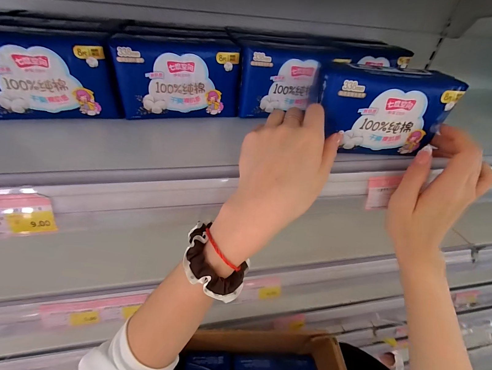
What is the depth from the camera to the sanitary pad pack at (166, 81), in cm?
29.1
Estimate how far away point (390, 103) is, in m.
0.233
